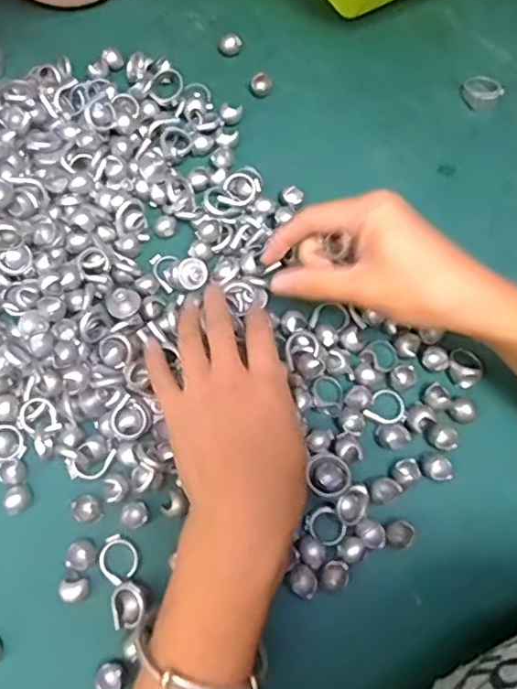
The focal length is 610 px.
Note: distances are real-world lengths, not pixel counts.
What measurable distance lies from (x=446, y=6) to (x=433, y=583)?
0.43 meters

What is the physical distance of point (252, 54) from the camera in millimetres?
467

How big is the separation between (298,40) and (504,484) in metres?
0.35

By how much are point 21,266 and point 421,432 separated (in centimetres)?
26.9

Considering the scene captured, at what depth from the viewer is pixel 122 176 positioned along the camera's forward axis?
1.341ft

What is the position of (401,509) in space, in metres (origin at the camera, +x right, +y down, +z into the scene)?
(0.084, 0.097, 0.383)

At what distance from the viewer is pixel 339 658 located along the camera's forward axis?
36.3cm

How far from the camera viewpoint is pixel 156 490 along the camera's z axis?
36.5 centimetres

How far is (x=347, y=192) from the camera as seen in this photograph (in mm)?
440

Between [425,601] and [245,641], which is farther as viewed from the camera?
[425,601]

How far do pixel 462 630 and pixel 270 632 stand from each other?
0.11 meters

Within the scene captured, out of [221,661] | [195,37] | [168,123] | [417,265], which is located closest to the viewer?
[221,661]

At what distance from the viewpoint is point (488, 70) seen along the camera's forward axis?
0.48 meters

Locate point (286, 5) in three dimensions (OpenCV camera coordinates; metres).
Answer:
(0.023, -0.276, 0.484)

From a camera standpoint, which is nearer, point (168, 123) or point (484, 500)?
point (484, 500)

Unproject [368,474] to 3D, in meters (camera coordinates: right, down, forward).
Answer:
(0.066, 0.078, 0.388)

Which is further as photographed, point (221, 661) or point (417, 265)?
point (417, 265)

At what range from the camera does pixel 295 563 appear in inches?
14.19

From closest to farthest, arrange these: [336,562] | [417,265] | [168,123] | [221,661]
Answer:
1. [221,661]
2. [417,265]
3. [336,562]
4. [168,123]

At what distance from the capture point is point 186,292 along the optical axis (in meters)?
0.40

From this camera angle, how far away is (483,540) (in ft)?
1.24

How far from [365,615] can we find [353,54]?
395 mm

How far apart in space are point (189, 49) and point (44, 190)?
0.17m
